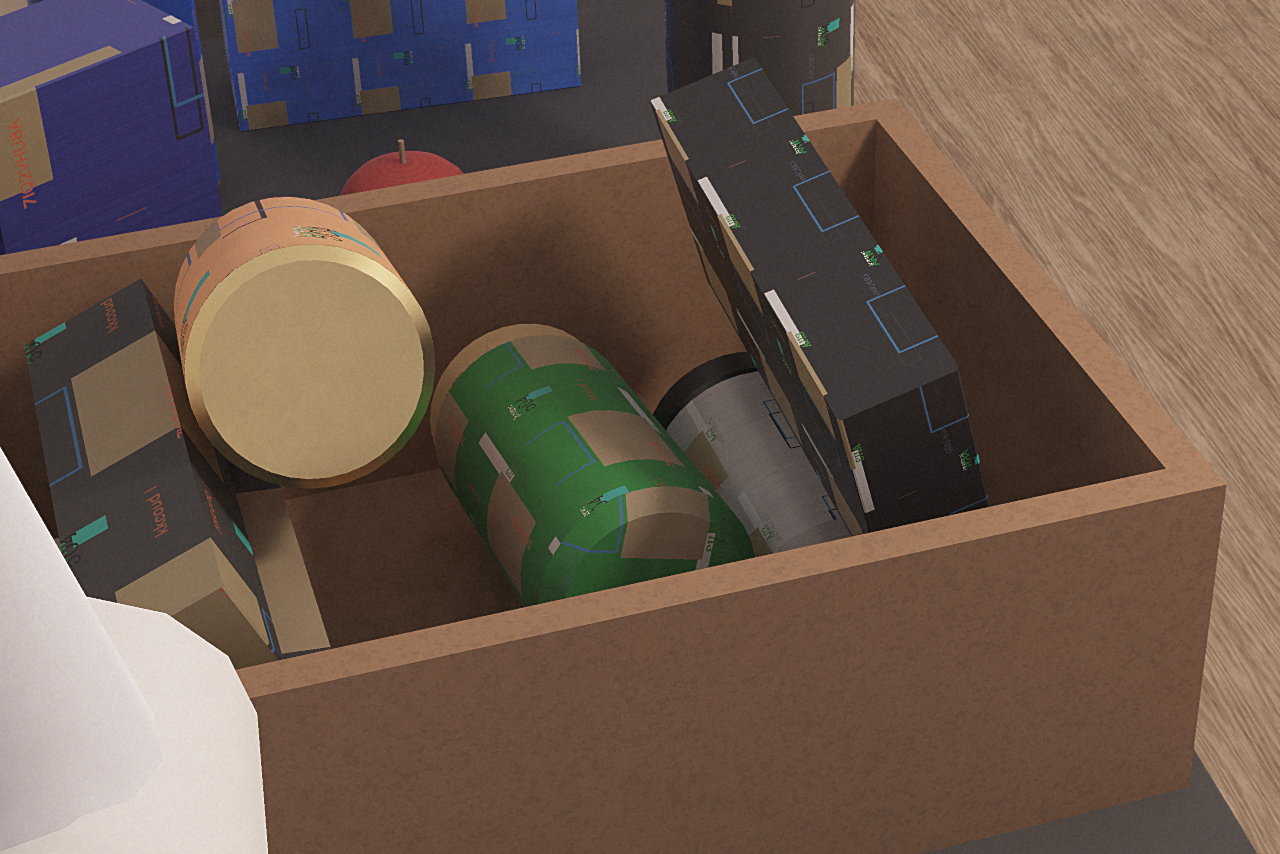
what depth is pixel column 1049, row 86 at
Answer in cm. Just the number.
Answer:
282.1
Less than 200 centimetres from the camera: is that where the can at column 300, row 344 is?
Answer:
yes
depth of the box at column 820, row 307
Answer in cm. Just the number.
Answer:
73.7
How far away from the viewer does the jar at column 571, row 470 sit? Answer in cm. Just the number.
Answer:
78.0
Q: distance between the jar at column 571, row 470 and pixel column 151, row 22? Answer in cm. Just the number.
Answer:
26.4
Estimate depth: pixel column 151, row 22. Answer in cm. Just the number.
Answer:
91.3
